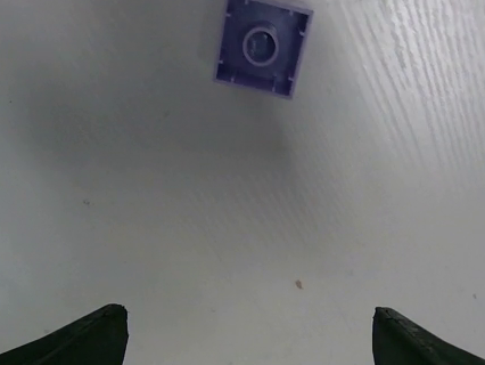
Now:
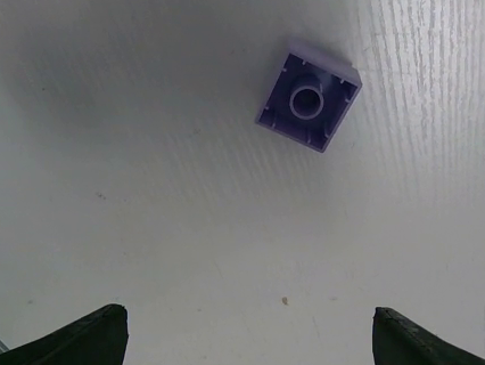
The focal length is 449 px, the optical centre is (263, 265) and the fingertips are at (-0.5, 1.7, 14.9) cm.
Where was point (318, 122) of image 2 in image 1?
[279, 68]
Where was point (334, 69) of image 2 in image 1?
[280, 1]
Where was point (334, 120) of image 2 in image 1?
[294, 60]
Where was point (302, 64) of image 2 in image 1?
[245, 4]
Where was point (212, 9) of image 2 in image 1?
out of view
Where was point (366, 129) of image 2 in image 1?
[337, 71]
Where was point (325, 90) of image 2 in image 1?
[277, 30]
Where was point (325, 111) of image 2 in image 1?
[282, 52]
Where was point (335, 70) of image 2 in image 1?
[281, 2]
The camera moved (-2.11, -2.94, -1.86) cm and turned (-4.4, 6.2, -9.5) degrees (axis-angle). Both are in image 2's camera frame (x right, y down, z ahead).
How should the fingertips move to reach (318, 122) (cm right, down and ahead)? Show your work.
Match in image 1: (279, 68)
Lens distortion: small
With the camera's turn undone = (279, 68) rotated by (4.4, -6.2, 9.5) degrees = (267, 27)
Shift in y = 27 - 122 = -95 px
Pixels from centre = 27 - 265 = -238 px
Depth = (focal length · move down - pixels from centre · move ahead) / shift = (449 · (-2.94) - (-238) · (-1.86)) / (-95) = (-1320.06 - 442.68) / (-95) = -1762.74 / (-95) = 18.6 cm
Right of the camera = (x - centre x) · depth / focal length = (318 - 263) · 18.6 / 449 = 2.3 cm
Down from the camera = (y - centre y) · depth / focal length = (122 - 265) · 18.6 / 449 = -5.9 cm
From the fingertips = (right, down, depth) - fingertips = (2.3, -5.9, 18.6) - (-0.5, 1.7, 14.9) = (2.8, -7.6, 3.7) cm
If I closed now, would that point be between the fingertips? no
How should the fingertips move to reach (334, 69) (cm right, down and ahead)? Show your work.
Match in image 1: (280, 1)
Lens distortion: small
With the camera's turn undone = (280, 1) rotated by (4.4, -6.2, 9.5) degrees = (280, -44)
Shift in y = -44 - 69 = -113 px
Pixels from centre = -44 - 265 = -309 px
Depth = (focal length · move down - pixels from centre · move ahead) / shift = (449 · (-2.94) - (-309) · (-1.86)) / (-113) = (-1320.06 - 574.74) / (-113) = -1894.8 / (-113) = 16.8 cm
Right of the camera = (x - centre x) · depth / focal length = (334 - 263) · 16.8 / 449 = 2.7 cm
Down from the camera = (y - centre y) · depth / focal length = (69 - 265) · 16.8 / 449 = -7.3 cm
From the fingertips = (right, down, depth) - fingertips = (2.7, -7.3, 16.8) - (-0.5, 1.7, 14.9) = (3.2, -9.0, 1.9) cm
If I closed now, would that point be between the fingertips? no
